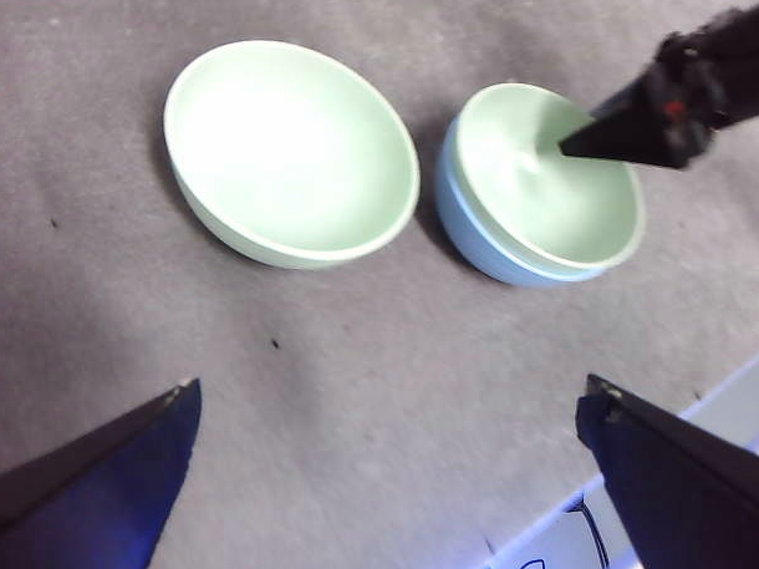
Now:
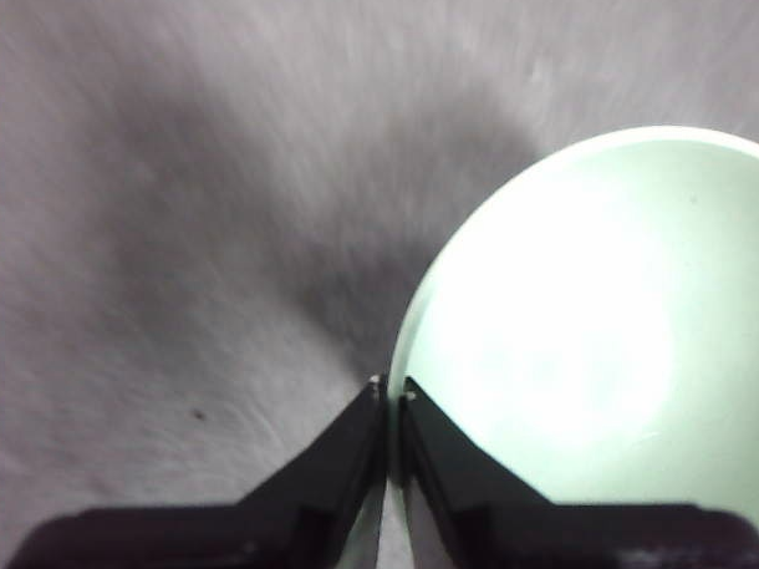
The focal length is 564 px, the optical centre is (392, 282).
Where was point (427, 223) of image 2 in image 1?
[446, 129]
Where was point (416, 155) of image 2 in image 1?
[443, 97]
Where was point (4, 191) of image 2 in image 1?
[220, 27]
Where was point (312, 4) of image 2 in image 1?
[396, 14]
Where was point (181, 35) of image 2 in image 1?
[326, 0]
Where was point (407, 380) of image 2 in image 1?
on the gripper
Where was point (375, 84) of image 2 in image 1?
[424, 59]
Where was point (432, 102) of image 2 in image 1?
[453, 78]
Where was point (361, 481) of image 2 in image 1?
on the gripper
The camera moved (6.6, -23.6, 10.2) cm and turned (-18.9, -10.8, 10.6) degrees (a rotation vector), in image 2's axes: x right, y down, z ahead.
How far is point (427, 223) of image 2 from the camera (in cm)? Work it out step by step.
Match in image 1: (446, 129)
Lens distortion: small
Without the rotation = (446, 129) rotated by (18.9, 10.8, -10.6) degrees = (521, -130)
Shift in y = -130 - 223 = -353 px
Pixels from centre = -130 - 282 = -412 px
Depth = (focal length × move down - pixels from centre × move ahead) / shift = (564 × (-23.6) - (-412) × 10.2) / (-353) = (-13310.4 - (-4202.4)) / (-353) = -9108 / (-353) = 25.8 cm
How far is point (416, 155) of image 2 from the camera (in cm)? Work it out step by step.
Match in image 1: (443, 97)
Lens distortion: small
Without the rotation = (443, 97) rotated by (18.9, 10.8, -10.6) degrees = (511, -174)
Shift in y = -174 - 155 = -329 px
Pixels from centre = -174 - 282 = -456 px
Depth = (focal length × move down - pixels from centre × move ahead) / shift = (564 × (-23.6) - (-456) × 10.2) / (-329) = (-13310.4 - (-4651.2)) / (-329) = -8659.2 / (-329) = 26.3 cm
